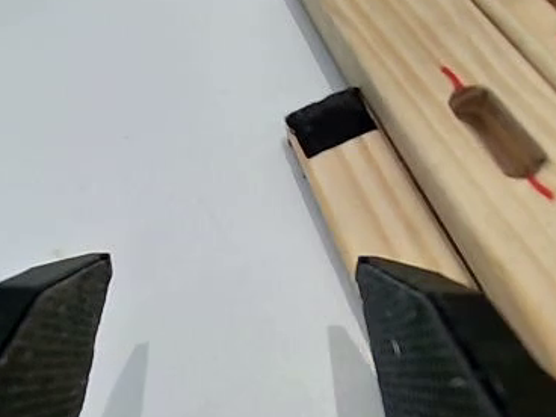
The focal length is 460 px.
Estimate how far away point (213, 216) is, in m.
0.154
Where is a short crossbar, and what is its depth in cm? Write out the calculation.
Location: (383, 206)
Edges: (330, 233), (413, 181)
Span in the image = sqrt((413 - 330)^2 + (233 - 181)^2) = 98 px
True span: about 2.6 cm
Distance = focal length * true span / span in the image = 460 * 2.6 / 98 = 12.2 cm
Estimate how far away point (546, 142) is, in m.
0.108
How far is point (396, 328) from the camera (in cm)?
8.0
